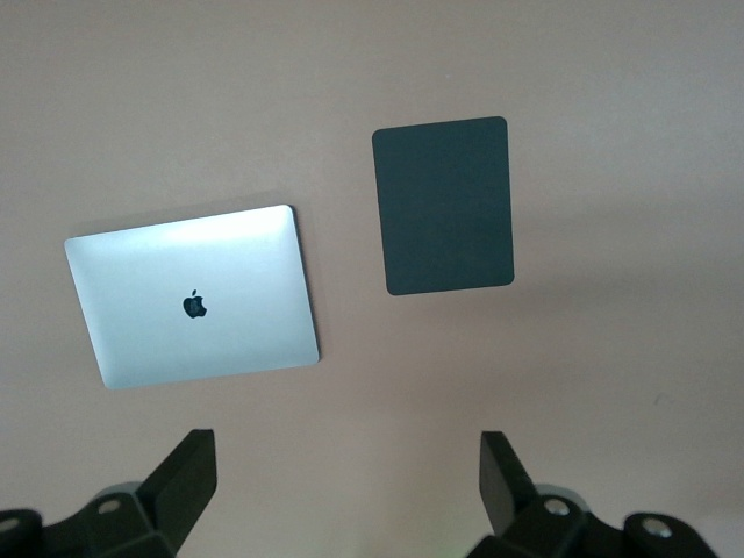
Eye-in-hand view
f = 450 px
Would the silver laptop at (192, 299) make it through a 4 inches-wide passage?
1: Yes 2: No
2
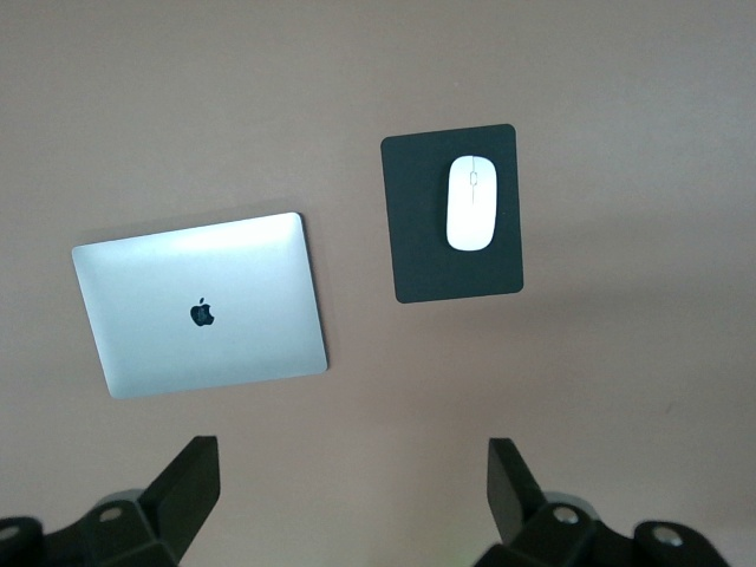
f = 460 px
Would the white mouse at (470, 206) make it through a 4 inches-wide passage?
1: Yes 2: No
1
